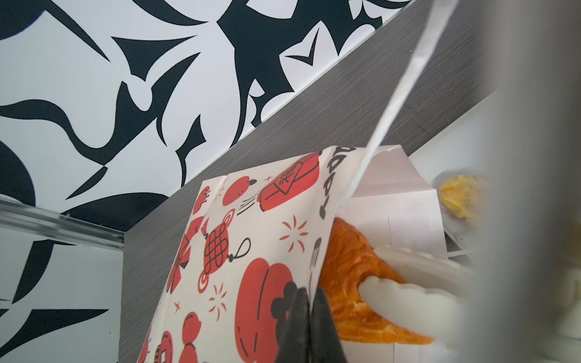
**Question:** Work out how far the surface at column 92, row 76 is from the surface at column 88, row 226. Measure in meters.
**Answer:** 0.322 meters

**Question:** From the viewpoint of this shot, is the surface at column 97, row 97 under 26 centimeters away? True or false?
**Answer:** False

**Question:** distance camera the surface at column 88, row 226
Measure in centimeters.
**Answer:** It's about 52.3 centimeters away.

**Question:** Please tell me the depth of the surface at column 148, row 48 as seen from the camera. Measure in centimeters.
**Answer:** Looks like 36.4 centimeters.

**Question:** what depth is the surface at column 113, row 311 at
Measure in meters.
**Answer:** It's about 0.496 meters away.

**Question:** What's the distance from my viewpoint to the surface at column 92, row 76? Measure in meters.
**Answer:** Roughly 0.362 meters.

